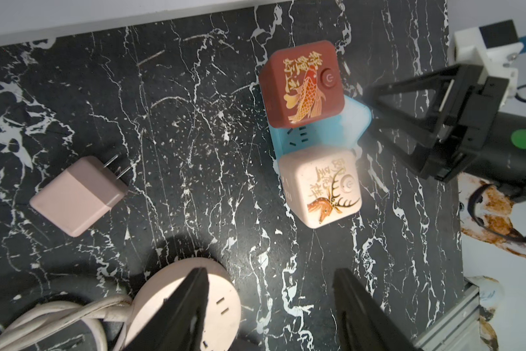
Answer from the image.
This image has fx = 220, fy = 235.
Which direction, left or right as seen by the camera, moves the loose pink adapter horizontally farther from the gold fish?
left
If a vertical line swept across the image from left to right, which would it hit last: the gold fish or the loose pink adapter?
the gold fish
